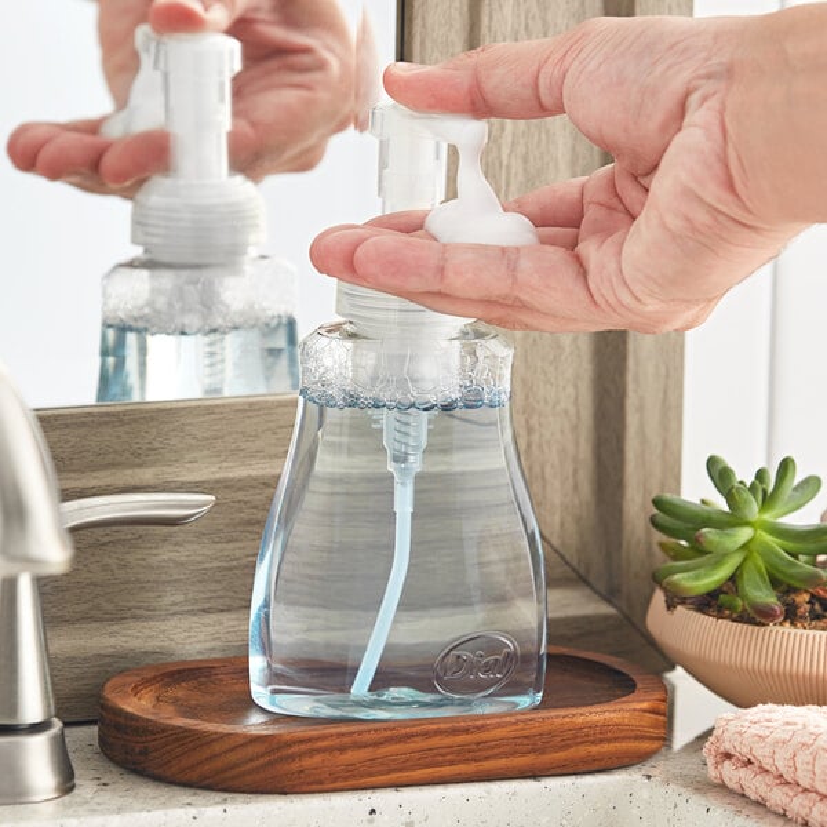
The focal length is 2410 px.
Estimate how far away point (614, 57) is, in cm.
62.3
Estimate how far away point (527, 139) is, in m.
0.751
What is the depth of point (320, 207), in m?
0.721
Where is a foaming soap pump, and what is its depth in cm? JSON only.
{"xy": [403, 489], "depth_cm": 68.6}
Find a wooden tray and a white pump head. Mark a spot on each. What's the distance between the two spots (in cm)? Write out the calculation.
Wooden tray: at (367, 753), depth ≈ 66.4 cm
White pump head: at (427, 192), depth ≈ 67.9 cm
Difference across the image ≈ 15.7 cm
Depth difference = 67.9 - 66.4 = 1.5 cm
Straight-line distance = sqrt(difference across the image^2 + depth difference^2) = sqrt(15.7^2 + 1.5^2) = 15.8 cm
